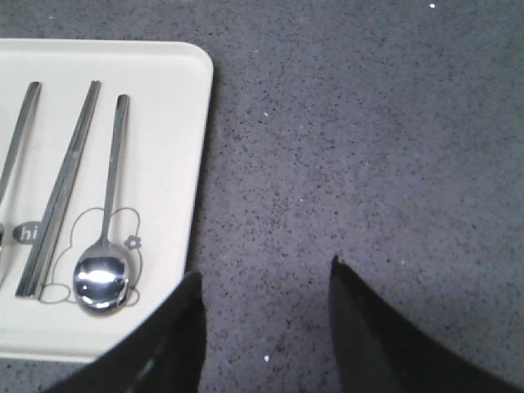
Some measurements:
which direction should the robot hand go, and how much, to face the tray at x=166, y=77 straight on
Jog 86 millimeters to the left and 37 millimeters up.
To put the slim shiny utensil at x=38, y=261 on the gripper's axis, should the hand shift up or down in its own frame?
To aim directly at the slim shiny utensil at x=38, y=261, the end effector must shift, in its own frame, down.
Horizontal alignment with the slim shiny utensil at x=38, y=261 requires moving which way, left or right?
Left, that's it.
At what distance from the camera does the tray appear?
353 millimeters from the camera.
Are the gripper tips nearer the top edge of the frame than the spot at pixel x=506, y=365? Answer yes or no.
Yes.
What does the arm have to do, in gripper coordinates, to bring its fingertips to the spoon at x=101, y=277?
Measured from the fingertips in the gripper's frame, the spoon at x=101, y=277 lies 106 millimeters to the left, 76 millimeters down and 126 millimeters forward.
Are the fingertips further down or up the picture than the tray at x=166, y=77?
In the picture, the fingertips appear further down.
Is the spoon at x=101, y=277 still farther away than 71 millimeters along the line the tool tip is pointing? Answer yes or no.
yes
